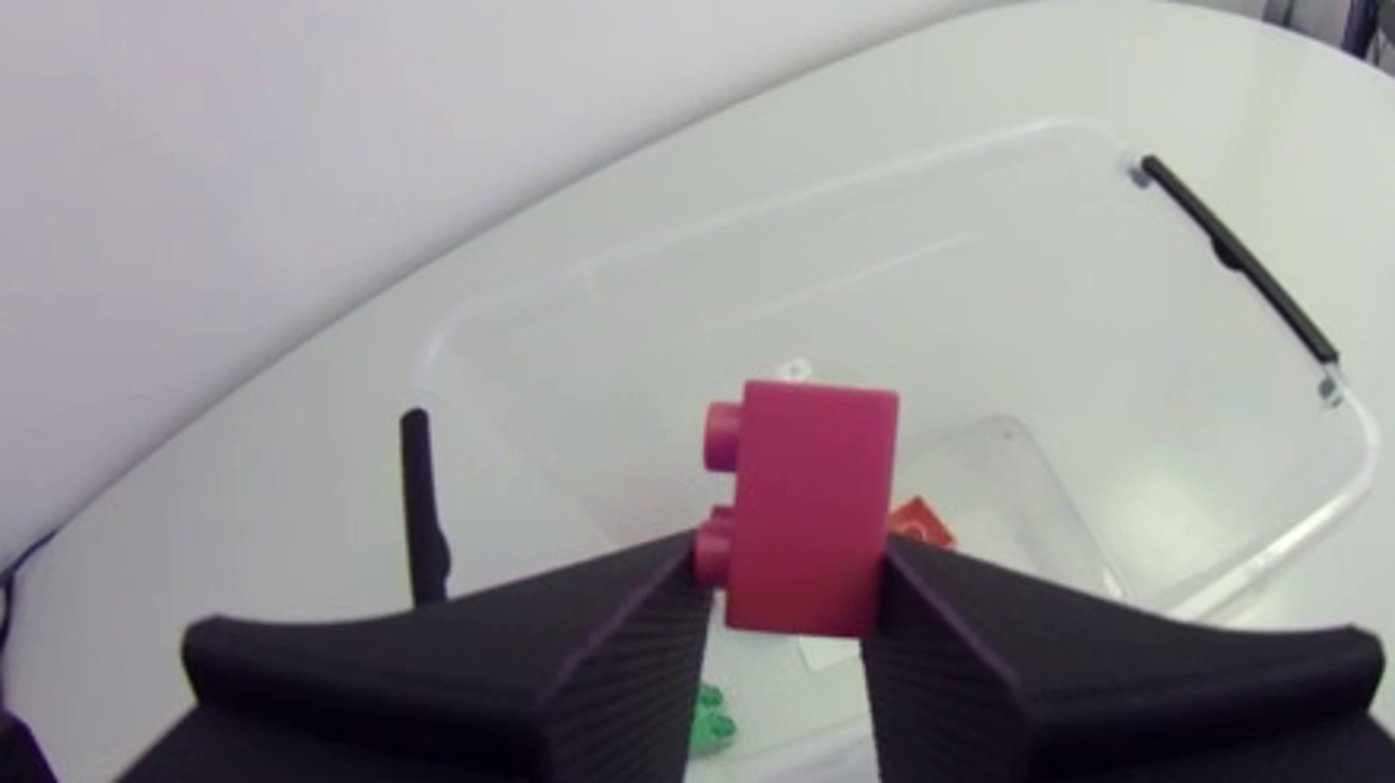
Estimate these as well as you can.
The z-distance from the camera to the red brick is 4 inches.
